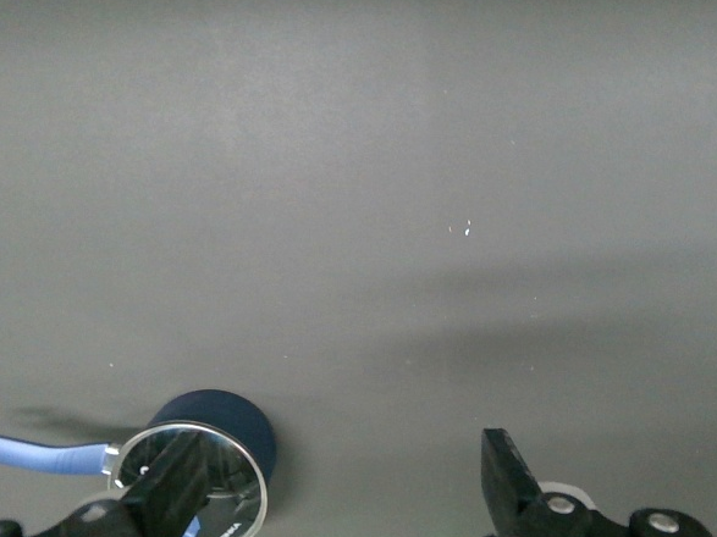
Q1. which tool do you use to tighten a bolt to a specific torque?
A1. a torque wrench

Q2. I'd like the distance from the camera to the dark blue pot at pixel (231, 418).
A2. ~53.1 centimetres

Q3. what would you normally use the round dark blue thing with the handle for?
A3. It looks like a small pot, which is normally used for cooking or heating food.

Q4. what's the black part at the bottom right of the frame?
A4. a gripper finger

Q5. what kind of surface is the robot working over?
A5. It's a plain, smooth grey surface with a few tiny white specks on it.

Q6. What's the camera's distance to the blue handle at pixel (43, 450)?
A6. ~49.8 centimetres

